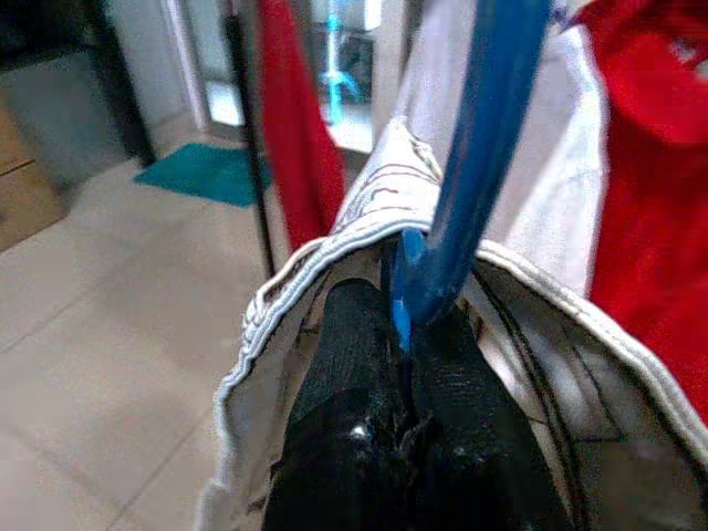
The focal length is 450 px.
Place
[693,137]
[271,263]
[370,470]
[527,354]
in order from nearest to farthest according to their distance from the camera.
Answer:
[370,470] < [527,354] < [693,137] < [271,263]

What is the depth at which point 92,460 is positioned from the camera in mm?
845

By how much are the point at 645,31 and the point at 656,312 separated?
0.23 m

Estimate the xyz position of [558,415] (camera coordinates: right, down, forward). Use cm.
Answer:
(4.3, 3.4, 9.4)

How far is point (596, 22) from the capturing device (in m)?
0.38

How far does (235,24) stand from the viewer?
1.826 feet

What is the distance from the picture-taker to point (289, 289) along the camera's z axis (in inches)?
3.51

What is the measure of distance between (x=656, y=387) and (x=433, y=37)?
0.51 m

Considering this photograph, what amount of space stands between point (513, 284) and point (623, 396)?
0.087ft

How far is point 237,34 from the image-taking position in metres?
0.56

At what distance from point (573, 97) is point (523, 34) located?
0.30 m

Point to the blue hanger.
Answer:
[476,144]

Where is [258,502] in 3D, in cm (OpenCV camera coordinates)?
(-2.5, 6.5, 11.6)

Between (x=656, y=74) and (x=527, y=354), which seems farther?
(x=656, y=74)

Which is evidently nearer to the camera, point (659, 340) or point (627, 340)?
point (627, 340)

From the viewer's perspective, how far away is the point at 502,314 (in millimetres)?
94

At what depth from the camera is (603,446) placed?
8.6 centimetres

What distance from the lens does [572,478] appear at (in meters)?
0.09
